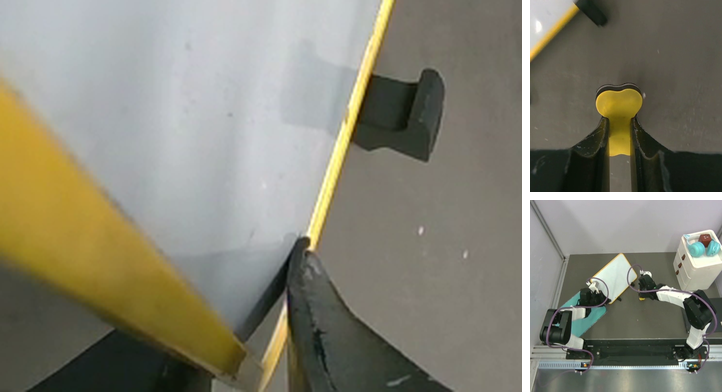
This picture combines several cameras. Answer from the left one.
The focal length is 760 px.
Measured from the camera, point (327, 298) is 4.6 inches away.
Of point (346, 45) and point (406, 371), the one farther from the camera is point (346, 45).
The camera sees point (377, 142) at a depth of 7.8 inches.
The estimated depth of point (241, 156) from the camera is 4.5 inches.
From the lens, point (309, 340) is about 3.9 inches away.
Point (113, 379) and point (327, 298) sit about 1.6 inches from each other.
In this image, the depth of point (113, 379) is roughly 3.4 inches.
